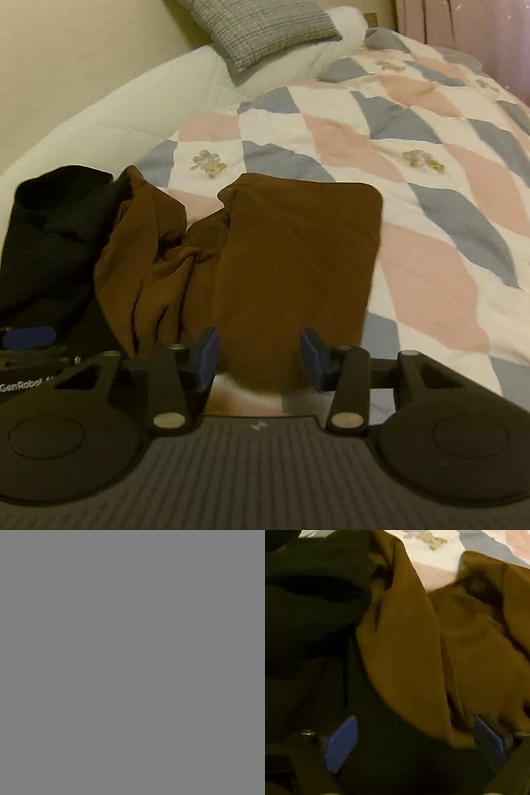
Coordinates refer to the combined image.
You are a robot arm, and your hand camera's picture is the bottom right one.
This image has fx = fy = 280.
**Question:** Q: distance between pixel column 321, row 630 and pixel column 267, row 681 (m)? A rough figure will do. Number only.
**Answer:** 0.06

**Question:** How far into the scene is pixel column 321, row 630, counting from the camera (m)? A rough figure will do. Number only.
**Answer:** 0.21

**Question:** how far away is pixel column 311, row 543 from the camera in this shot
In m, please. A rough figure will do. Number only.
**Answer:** 0.26

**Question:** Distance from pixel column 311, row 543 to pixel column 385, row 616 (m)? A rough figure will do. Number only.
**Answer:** 0.12

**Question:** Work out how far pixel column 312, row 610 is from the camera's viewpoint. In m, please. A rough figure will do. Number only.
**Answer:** 0.22

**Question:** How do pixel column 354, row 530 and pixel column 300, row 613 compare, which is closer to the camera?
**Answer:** pixel column 300, row 613

